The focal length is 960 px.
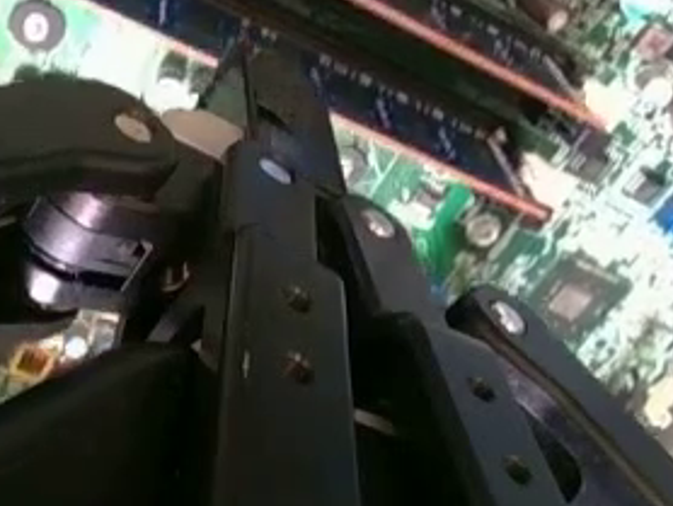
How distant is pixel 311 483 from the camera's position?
7.2 centimetres

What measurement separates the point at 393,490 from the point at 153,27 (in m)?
0.103

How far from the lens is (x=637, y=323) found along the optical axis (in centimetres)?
25.7

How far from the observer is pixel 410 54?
20.1cm

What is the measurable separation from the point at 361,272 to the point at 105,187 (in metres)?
0.031

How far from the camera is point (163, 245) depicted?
110mm

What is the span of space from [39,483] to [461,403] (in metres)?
0.039

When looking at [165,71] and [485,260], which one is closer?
[165,71]

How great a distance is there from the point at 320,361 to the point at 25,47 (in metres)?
0.137

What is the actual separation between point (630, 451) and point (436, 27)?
0.091 meters

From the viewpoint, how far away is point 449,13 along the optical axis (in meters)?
0.186

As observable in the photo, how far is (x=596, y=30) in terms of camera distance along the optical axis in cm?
20.7

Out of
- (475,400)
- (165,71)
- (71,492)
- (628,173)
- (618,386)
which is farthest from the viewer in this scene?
(618,386)

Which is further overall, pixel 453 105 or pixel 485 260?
pixel 485 260

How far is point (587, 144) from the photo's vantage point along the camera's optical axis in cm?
20.2

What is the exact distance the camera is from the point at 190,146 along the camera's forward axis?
121 millimetres

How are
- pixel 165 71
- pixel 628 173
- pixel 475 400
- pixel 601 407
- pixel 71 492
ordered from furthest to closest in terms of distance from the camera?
1. pixel 628 173
2. pixel 165 71
3. pixel 601 407
4. pixel 475 400
5. pixel 71 492

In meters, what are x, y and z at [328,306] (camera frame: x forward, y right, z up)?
(0.096, -0.001, -0.005)

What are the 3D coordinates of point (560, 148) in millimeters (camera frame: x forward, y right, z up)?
(209, 47, 23)

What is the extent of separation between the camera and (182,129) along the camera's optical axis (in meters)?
0.125

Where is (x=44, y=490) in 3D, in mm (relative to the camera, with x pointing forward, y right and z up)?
(68, -21, -17)

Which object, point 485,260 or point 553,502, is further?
point 485,260
